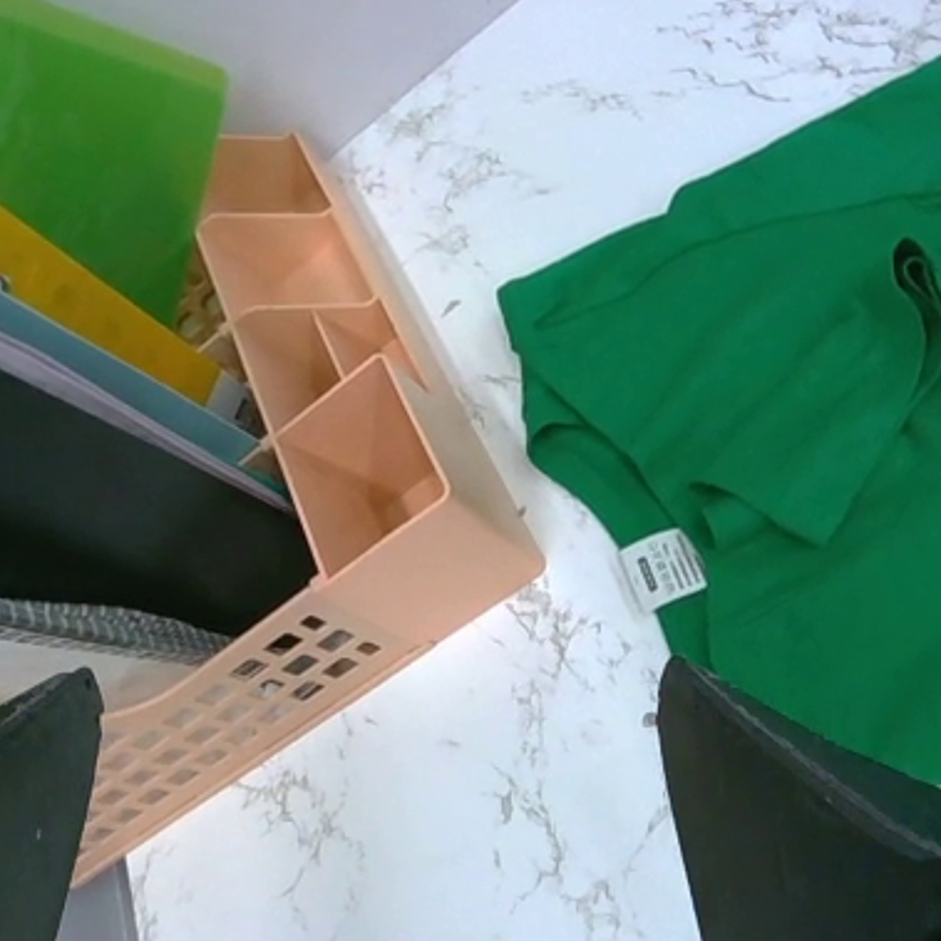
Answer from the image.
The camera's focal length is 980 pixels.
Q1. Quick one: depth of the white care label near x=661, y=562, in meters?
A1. 0.402 meters.

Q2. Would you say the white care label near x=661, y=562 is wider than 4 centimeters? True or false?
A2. False.

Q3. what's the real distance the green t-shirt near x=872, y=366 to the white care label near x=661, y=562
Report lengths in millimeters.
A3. 110 millimeters.

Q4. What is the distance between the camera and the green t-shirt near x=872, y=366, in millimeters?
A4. 373 millimeters.

